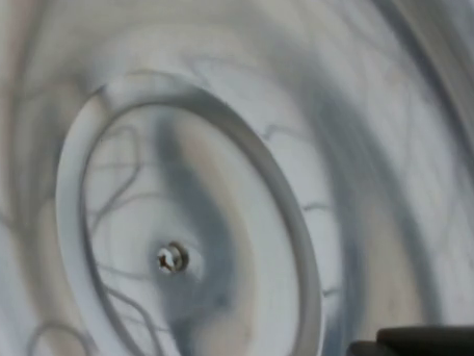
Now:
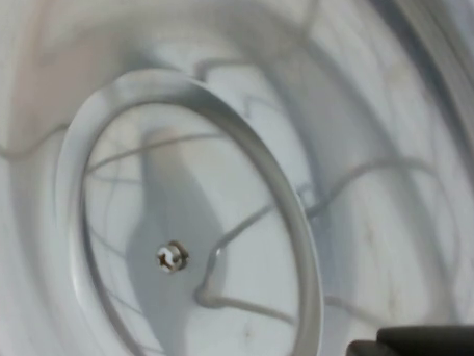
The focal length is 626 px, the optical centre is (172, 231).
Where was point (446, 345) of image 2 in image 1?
on the gripper
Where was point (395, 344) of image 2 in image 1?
on the gripper
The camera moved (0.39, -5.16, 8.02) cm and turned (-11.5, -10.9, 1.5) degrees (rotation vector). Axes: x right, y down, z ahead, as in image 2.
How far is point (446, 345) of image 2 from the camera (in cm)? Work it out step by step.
Match in image 1: it moves with the camera, so can't triangulate
Estimated depth: about 10.7 cm
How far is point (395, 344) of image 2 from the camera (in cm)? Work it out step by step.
Match in image 1: it moves with the camera, so can't triangulate
Estimated depth: about 10.9 cm
